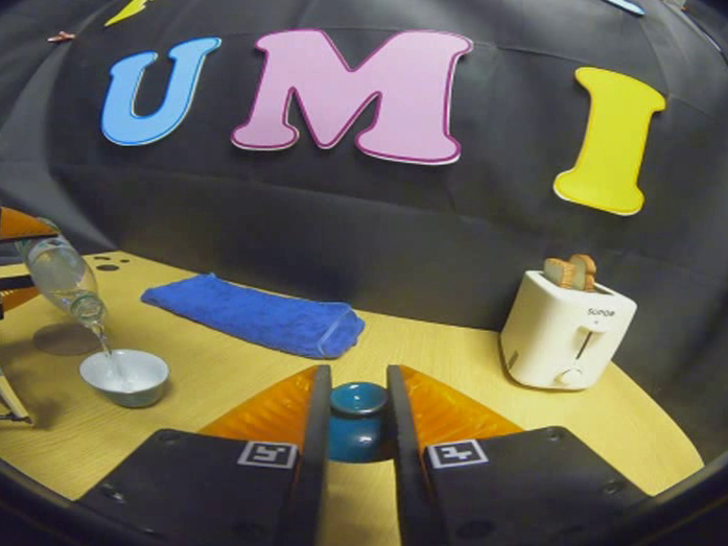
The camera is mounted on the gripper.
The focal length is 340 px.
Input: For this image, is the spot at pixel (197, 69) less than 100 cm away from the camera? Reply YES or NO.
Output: YES.
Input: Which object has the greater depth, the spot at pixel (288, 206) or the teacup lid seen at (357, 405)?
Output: The spot at pixel (288, 206).
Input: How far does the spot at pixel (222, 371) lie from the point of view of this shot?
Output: About 35.4 cm.
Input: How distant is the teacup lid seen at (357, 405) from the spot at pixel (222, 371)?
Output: About 29.3 cm.
